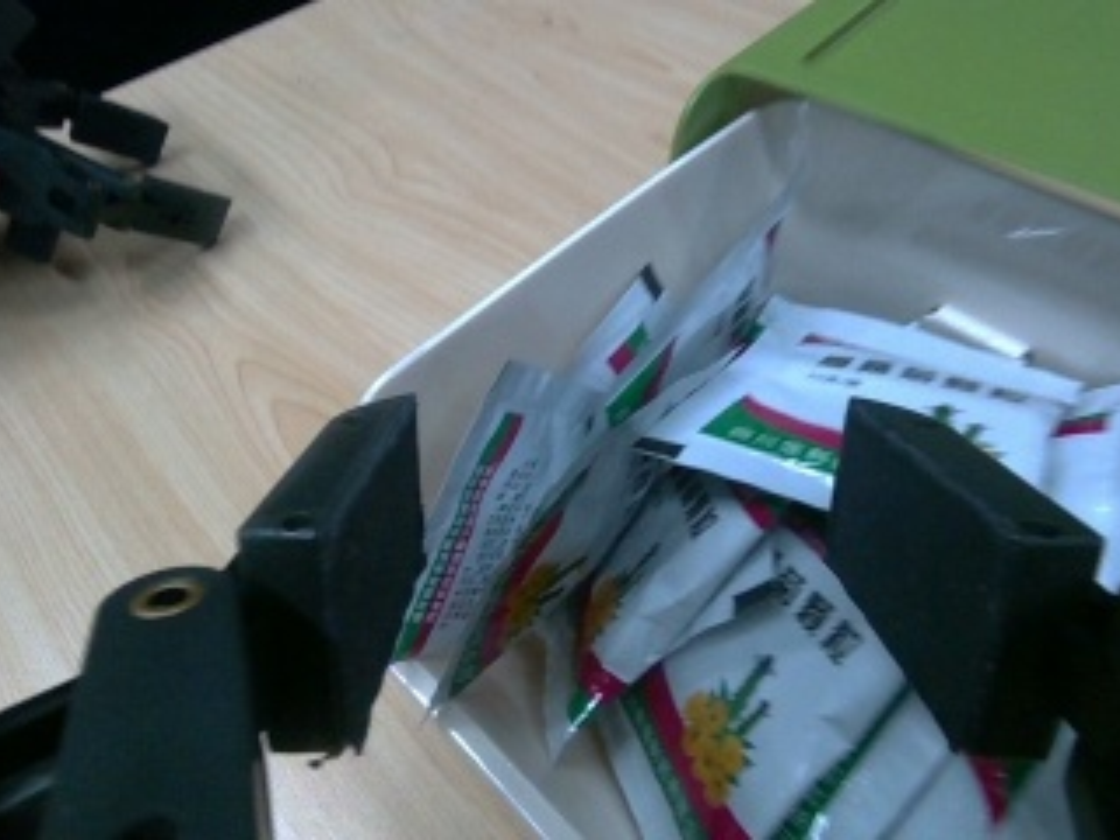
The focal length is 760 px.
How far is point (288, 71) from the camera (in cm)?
43.6
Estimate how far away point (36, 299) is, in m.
0.332
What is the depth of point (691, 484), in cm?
15.8
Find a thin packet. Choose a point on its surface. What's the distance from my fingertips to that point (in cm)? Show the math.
Where the fingertips would meet: pixel (611, 478), depth: about 11.2 cm
Thin packet: pixel (740, 719), depth: about 14.0 cm
Ahead = object depth - fingertip depth = 14.0 - 11.2 = 2.8 cm
Right of the fingertips: about 2.6 cm
Down from the fingertips: about 4.7 cm
Distance = sqrt(ahead^2 + right^2 + down^2) = sqrt(2.8^2 + 2.6^2 + 4.7^2) = 6.1 cm
